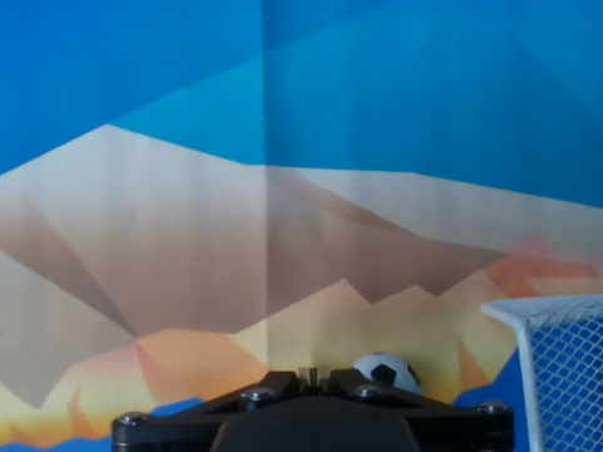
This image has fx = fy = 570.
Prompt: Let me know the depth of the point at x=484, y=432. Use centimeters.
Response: About 11.6 centimeters from the camera.

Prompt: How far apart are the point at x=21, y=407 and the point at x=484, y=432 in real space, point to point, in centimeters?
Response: Somewhere around 23.3 centimeters.

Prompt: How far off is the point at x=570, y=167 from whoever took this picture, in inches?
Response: Around 10.3 inches.

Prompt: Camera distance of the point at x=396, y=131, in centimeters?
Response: That's 26.9 centimeters.

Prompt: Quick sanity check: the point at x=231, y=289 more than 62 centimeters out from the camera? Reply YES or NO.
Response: NO.

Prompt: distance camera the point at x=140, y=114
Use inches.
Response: 10.9 inches or so.

